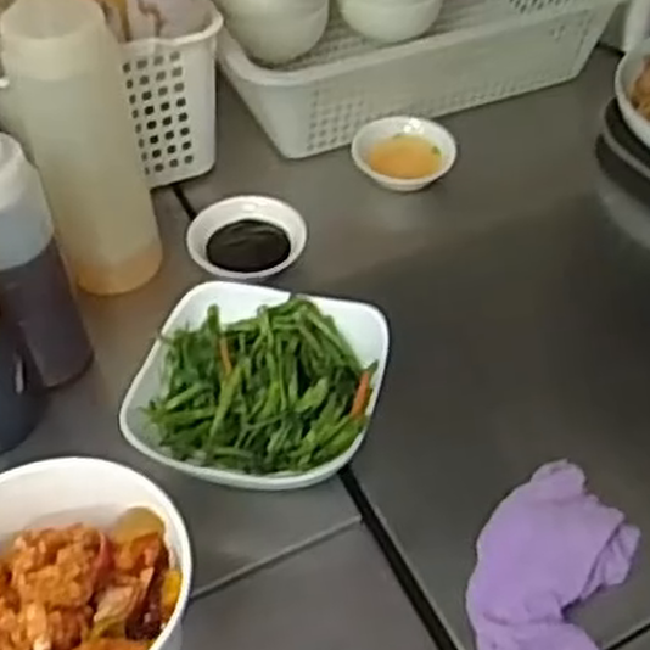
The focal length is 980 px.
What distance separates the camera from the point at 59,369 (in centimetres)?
68.1

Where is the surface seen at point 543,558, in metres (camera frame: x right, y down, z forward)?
(0.124, 0.132, 0.551)

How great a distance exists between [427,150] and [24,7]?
0.358 metres

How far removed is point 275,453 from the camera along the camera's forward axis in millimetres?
611

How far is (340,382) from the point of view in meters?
0.624

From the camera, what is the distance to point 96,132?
660mm

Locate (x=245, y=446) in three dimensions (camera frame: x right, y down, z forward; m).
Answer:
(-0.048, 0.074, 0.617)

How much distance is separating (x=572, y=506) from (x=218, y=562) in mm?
215

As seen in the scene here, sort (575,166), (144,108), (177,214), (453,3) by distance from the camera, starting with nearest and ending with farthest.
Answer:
(144,108)
(177,214)
(575,166)
(453,3)

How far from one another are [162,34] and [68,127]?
11.9 centimetres

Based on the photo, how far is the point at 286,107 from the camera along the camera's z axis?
0.806 m

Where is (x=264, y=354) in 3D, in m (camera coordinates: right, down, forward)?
(-0.038, 0.019, 0.634)

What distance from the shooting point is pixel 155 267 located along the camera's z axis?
2.477 ft

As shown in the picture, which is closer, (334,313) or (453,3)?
(334,313)

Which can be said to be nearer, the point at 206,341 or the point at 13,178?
the point at 13,178

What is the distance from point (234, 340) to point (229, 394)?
4.6cm

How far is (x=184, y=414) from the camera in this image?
625mm

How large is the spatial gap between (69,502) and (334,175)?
15.53 inches

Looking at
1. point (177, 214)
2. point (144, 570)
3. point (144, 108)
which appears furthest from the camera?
point (177, 214)

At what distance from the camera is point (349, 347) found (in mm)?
661

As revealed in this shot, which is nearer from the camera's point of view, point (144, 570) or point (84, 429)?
point (144, 570)

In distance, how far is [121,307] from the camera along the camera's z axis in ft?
2.523

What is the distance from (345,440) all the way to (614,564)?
0.175 meters
